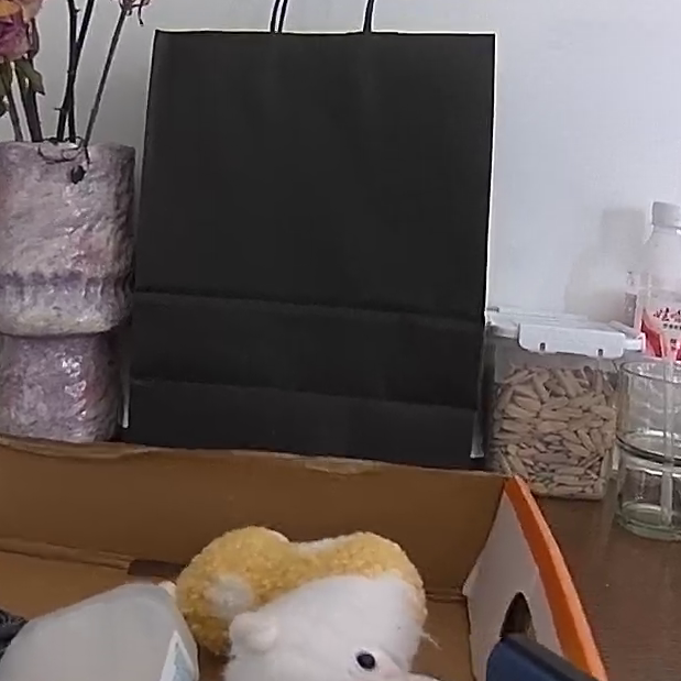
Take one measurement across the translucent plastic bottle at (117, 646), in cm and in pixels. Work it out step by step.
Actual size ≈ 6.3 cm
Endpoints: (18, 631), (197, 659)
Size in the image = √((197 - 18)² + (659 - 631)²) = 181 px
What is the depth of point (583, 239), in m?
0.619
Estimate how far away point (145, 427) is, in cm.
62.0
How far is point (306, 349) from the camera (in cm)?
58.2
